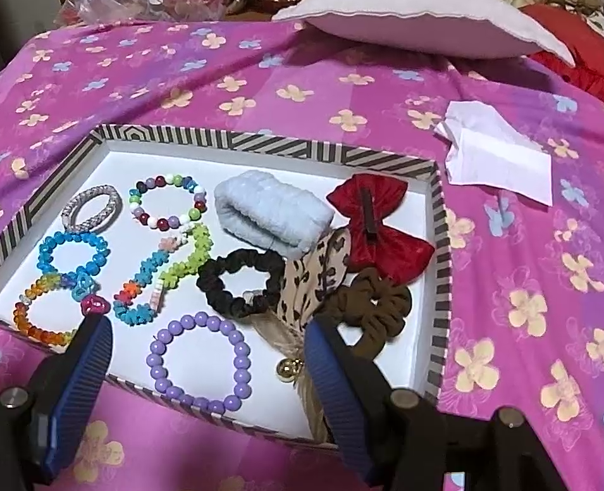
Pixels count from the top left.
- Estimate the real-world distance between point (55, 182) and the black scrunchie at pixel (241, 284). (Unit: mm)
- Straight-line distance, point (55, 182) to the black scrunchie at pixel (241, 284): 203 millimeters.
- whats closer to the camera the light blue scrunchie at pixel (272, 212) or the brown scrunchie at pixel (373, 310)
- Comparing how far the light blue scrunchie at pixel (272, 212) and the brown scrunchie at pixel (373, 310) are from the camera, the nearer is the brown scrunchie.
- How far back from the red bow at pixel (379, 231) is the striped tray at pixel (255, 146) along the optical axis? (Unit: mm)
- The striped tray at pixel (255, 146) is more remote from the camera than the red bow at pixel (379, 231) by 53 millimeters.
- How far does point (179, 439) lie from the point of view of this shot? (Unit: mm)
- The distance between the lens and point (179, 439) is 199 millimeters.
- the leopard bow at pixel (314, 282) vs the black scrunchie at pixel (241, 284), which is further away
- In this photo, of the leopard bow at pixel (314, 282) and the black scrunchie at pixel (241, 284), the more distant one is the black scrunchie.
